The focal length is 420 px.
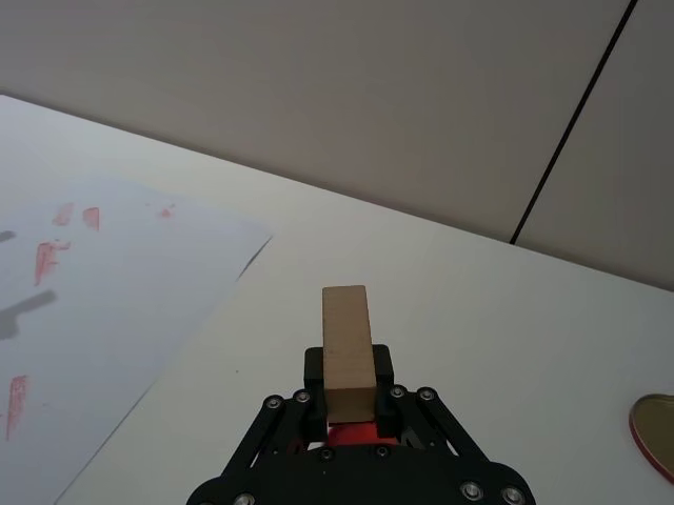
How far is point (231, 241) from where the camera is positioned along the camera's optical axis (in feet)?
1.16

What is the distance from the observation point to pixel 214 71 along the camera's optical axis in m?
0.39

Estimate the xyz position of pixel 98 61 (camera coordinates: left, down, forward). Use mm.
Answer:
(245, -199, 426)

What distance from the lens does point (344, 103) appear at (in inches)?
14.57

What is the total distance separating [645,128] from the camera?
0.991 feet

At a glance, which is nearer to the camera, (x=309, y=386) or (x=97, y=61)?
(x=309, y=386)

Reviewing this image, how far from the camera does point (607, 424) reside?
0.27m

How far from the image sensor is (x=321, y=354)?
16.5 centimetres

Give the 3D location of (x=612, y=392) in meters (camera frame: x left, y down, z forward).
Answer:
(-0.194, 0.098, 0.287)

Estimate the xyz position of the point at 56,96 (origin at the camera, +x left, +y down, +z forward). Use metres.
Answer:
(0.321, -0.181, 0.473)

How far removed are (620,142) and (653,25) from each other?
0.08 metres

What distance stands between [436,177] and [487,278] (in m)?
0.10

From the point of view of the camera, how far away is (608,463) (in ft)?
0.82

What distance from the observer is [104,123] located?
0.47m

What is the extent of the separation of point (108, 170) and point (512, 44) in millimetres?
372

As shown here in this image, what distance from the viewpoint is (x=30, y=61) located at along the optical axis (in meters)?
0.45

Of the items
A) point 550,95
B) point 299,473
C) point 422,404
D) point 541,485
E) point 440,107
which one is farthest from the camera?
point 440,107

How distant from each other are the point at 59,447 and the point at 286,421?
0.16 m

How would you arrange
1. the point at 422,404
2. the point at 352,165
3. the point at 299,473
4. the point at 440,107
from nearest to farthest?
the point at 299,473 < the point at 422,404 < the point at 440,107 < the point at 352,165

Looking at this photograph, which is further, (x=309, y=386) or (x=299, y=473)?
(x=309, y=386)

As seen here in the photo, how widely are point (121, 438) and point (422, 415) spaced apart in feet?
0.57

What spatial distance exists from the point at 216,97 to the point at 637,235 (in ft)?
1.33

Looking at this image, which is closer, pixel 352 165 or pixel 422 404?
pixel 422 404
